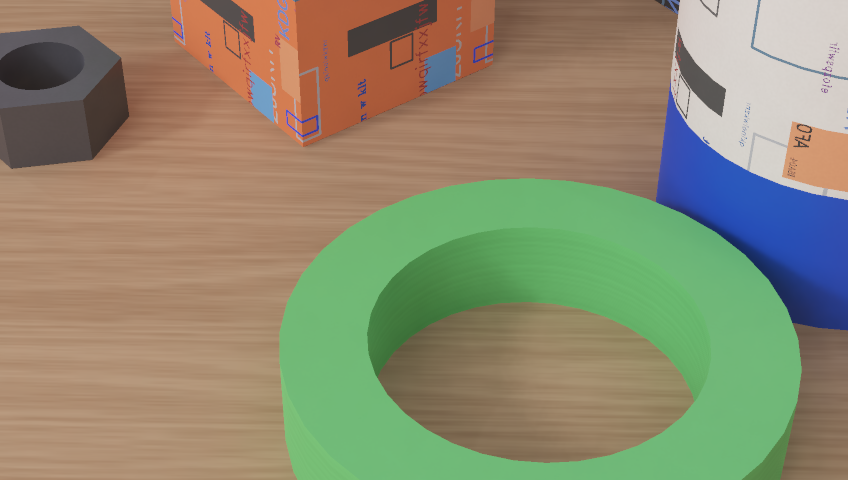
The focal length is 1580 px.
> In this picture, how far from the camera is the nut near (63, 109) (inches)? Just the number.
16.8
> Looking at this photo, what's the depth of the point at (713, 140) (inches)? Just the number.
14.8
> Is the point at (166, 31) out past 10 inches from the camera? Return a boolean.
true
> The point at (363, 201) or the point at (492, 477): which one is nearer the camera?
point at (492, 477)
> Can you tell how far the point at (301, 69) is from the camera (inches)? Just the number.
16.9
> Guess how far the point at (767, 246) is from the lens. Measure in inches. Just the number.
14.9
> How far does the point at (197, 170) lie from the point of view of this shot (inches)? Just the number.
17.2
